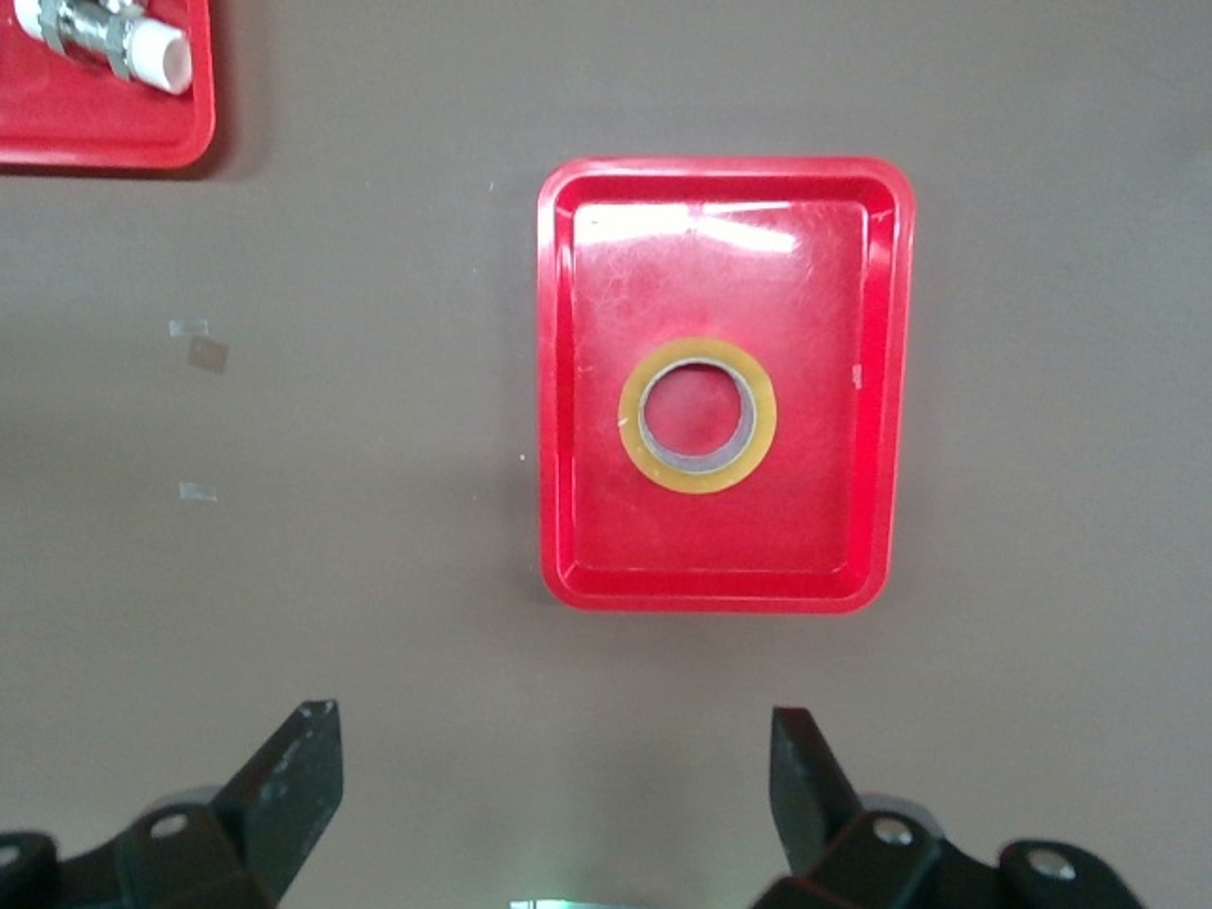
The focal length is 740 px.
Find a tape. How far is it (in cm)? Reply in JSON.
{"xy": [695, 474], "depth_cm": 53.4}
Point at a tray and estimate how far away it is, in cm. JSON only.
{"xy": [771, 260], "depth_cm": 54.0}
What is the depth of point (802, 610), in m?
0.561
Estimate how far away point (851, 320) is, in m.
0.545
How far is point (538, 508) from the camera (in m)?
0.583
